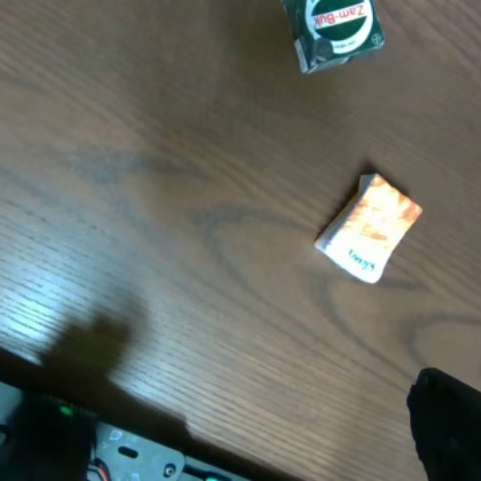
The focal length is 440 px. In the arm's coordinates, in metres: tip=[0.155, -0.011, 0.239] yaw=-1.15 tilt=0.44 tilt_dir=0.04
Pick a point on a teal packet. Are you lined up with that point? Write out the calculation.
Teal packet: pixel (337, 32)
Where the gripper would land: (140, 266)
Offset right in the image ≈ 0.144 m
Offset up in the image ≈ 0.179 m
Image right, in the arm's axes = (cos(yaw), sin(yaw)) = (cos(-1.15), sin(-1.15)) = (0.408, -0.913)
Image up, in the arm's axes = (-sin(yaw), cos(yaw)) = (0.913, 0.408)
Move = offset right · image right + offset up · image up = 0.144 · (0.408, -0.913) + 0.179 · (0.913, 0.408) = (0.222, -0.058) m
New position = tip + move = (0.155, -0.011) + (0.222, -0.058) = (0.377, -0.069) m
Length of the move = √(0.222² + (-0.058)²) = 0.229 m
Lined up (within 0.02 m)? 0.229 ≥ 0.02, so no
